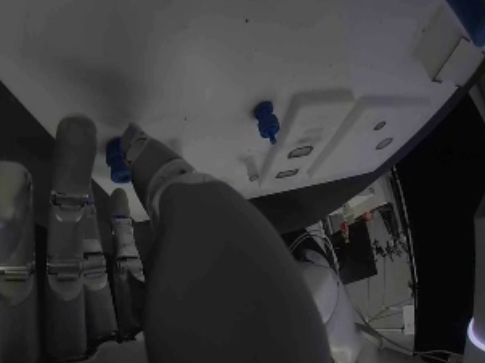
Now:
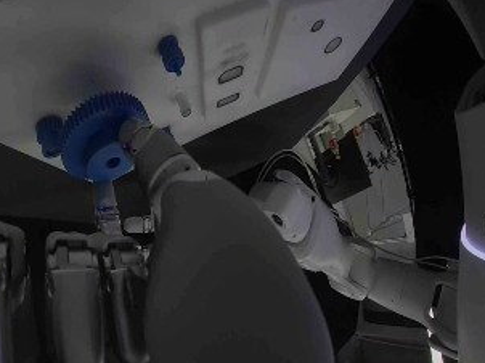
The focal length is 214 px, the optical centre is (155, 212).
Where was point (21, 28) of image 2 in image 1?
[146, 31]
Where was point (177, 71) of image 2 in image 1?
[271, 139]
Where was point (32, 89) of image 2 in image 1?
[123, 103]
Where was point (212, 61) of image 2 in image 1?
[293, 137]
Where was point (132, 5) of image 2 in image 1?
[254, 62]
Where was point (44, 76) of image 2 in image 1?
[141, 94]
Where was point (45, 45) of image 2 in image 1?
[160, 63]
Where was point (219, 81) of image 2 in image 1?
[289, 155]
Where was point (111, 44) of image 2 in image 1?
[219, 90]
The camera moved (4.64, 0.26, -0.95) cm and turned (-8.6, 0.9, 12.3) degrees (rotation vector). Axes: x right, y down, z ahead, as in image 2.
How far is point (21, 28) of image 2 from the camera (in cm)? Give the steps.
Same point in image 1: (146, 31)
Lens distortion: too large to triangulate
Depth ≈ 7.8 cm
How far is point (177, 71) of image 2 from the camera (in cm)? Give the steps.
Same point in image 1: (271, 139)
Lens distortion: too large to triangulate
Depth ≈ 12.6 cm
